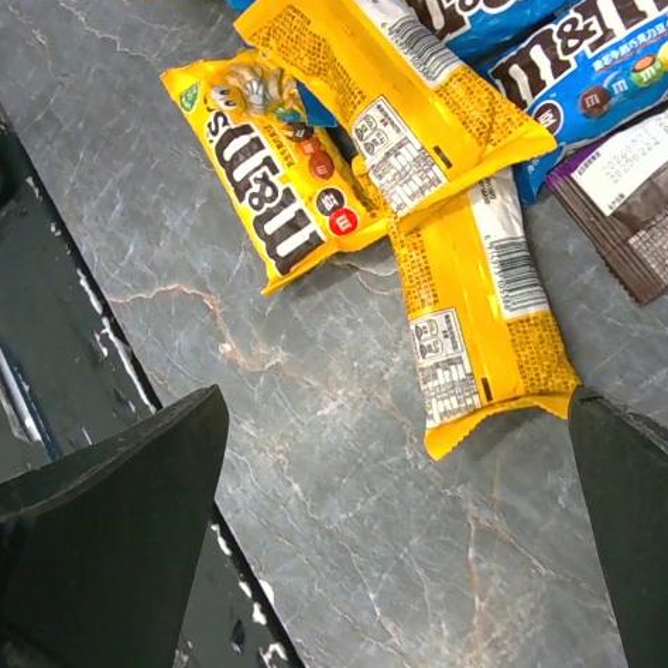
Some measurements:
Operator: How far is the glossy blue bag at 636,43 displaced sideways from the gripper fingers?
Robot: 82 millimetres right
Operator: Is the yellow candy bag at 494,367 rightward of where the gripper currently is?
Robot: Yep
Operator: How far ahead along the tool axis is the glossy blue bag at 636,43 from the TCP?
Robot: About 128 millimetres
